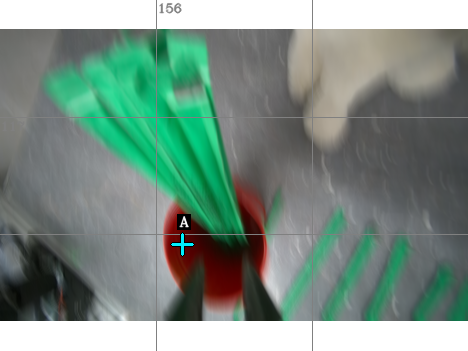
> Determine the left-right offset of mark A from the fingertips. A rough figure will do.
left 5 cm
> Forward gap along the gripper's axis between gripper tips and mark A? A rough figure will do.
6 cm
